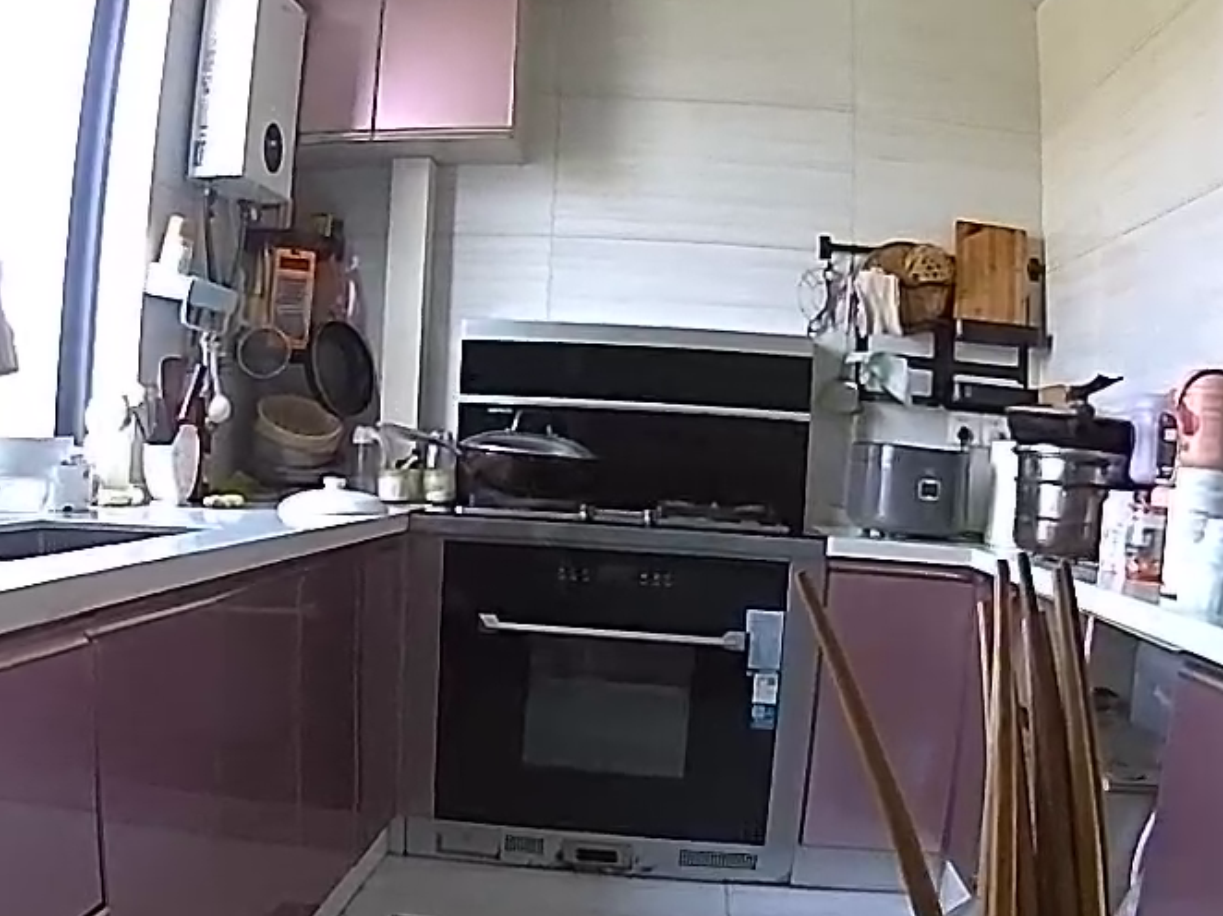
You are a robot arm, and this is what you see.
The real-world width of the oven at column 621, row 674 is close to 0.8 meters.
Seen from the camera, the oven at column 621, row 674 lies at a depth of 2.5 meters.
